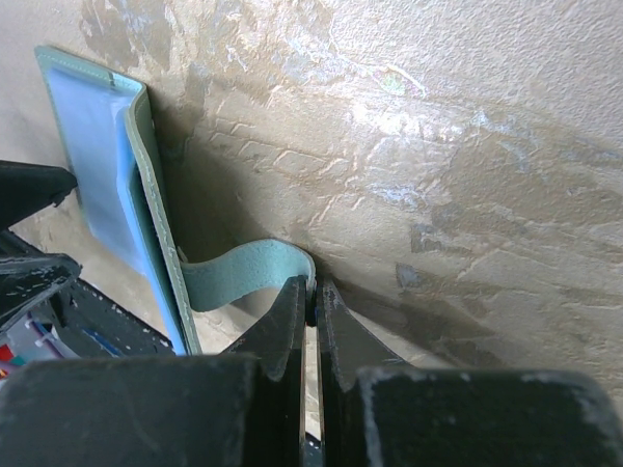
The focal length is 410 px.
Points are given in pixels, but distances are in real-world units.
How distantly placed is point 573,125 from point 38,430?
0.320 feet

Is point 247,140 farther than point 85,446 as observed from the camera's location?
Yes

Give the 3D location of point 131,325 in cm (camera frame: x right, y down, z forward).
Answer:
(-13.1, 6.7, 29.6)

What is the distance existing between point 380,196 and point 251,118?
0.168ft

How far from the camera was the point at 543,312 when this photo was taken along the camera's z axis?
10.4 cm

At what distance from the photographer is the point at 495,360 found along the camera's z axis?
0.392ft

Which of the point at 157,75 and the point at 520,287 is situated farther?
the point at 157,75

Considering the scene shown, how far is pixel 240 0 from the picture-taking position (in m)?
0.118

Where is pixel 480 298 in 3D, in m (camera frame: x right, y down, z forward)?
(0.047, 0.018, 0.113)

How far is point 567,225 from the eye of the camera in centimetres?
9.1

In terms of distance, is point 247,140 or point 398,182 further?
point 247,140

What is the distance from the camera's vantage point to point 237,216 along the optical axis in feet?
0.539

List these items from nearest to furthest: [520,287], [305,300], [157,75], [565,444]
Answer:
[565,444] < [520,287] < [305,300] < [157,75]

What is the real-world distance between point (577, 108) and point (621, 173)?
16 millimetres

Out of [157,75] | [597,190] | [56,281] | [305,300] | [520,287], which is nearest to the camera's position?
[597,190]

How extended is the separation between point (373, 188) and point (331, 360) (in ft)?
0.190

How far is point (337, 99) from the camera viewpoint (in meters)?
0.113

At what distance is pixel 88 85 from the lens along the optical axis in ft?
0.572

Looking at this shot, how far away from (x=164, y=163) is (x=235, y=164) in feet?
0.149

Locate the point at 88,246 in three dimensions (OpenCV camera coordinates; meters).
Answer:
(-0.155, 0.009, 0.284)

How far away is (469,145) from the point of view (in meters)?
0.097

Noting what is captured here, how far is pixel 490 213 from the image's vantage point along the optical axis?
0.101 meters

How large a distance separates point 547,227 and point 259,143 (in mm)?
90
